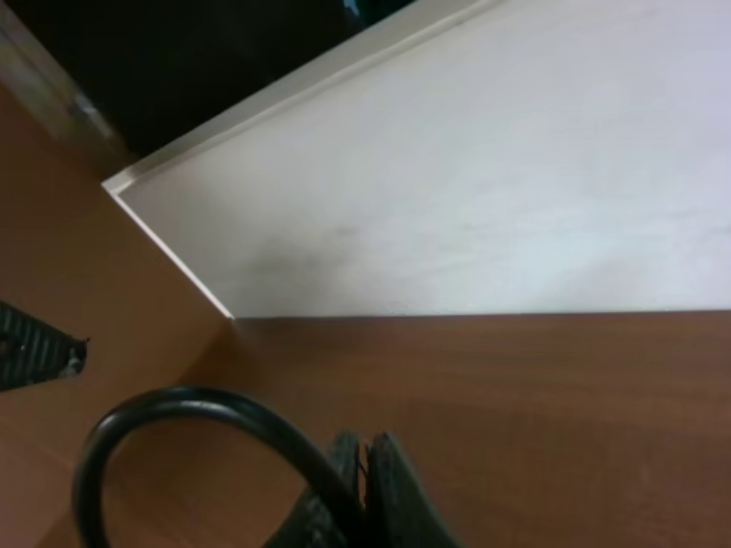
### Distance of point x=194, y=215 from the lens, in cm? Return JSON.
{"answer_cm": 89.8}

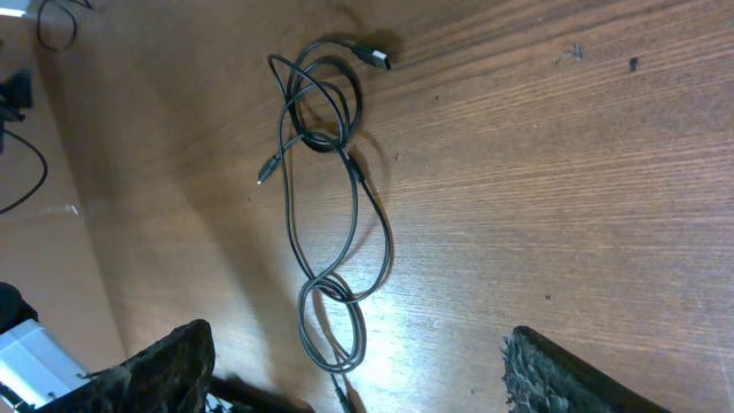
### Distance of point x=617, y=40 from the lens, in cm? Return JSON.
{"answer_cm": 18.8}

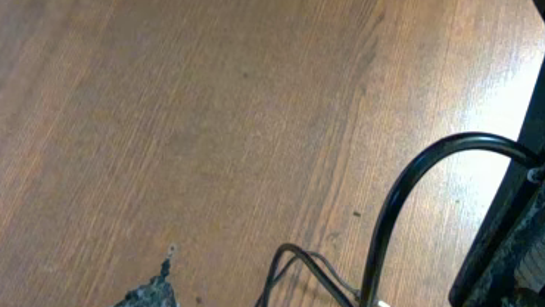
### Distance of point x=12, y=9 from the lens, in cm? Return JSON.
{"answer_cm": 53.4}

